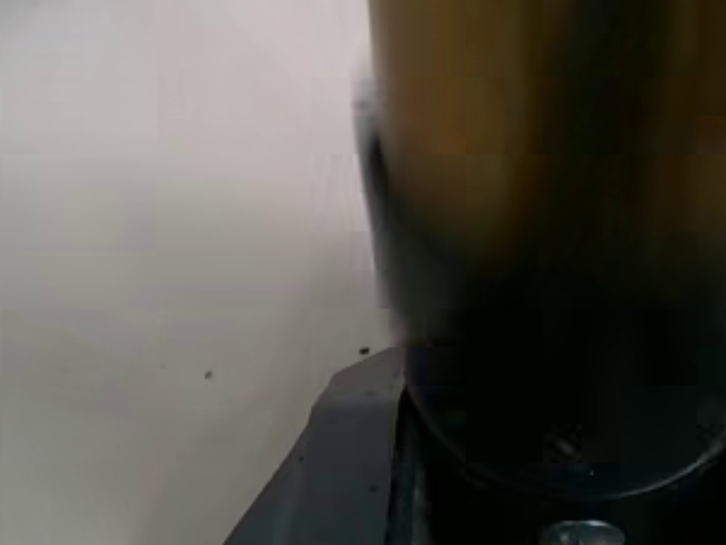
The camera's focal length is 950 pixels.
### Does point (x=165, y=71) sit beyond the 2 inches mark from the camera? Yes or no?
Yes.

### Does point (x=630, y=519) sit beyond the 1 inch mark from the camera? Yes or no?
Yes.

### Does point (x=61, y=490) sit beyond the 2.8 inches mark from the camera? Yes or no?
Yes.

